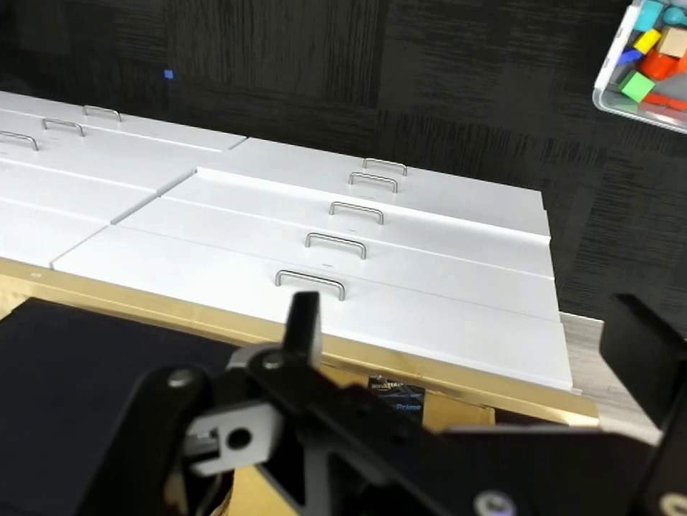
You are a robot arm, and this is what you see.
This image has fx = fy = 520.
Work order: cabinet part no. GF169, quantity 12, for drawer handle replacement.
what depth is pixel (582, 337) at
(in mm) 1493mm.
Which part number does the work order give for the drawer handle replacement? The work order gives part number GF169.
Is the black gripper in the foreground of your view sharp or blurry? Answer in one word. Blurry
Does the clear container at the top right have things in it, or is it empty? It has several colourful objects in it.
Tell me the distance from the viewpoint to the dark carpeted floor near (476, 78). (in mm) 1315mm.
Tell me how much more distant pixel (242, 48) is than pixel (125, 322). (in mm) 735mm.
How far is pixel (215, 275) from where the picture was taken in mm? 834mm.
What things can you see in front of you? I can see white drawers with metal handles, a dark carpet, a clear container of colourful objects, a small blue object on the carpet, some cardboard and parts of a black gripper.
